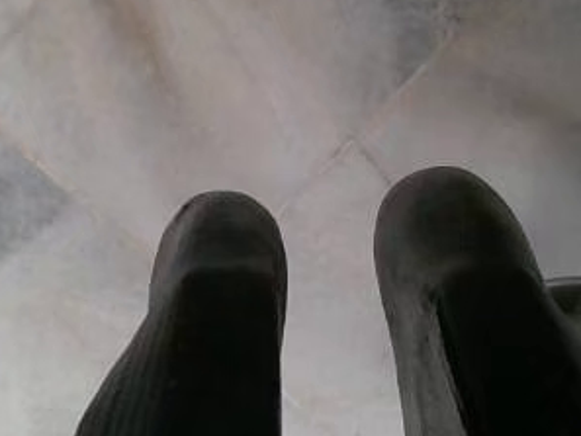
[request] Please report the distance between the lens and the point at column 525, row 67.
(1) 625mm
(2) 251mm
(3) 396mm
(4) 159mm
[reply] (1)
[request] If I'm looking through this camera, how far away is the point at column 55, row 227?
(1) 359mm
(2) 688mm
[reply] (2)
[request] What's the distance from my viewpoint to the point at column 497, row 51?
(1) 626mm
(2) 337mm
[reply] (1)
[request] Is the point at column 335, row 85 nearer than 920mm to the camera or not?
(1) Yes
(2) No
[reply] (1)
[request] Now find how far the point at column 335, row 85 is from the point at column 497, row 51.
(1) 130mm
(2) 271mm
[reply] (1)
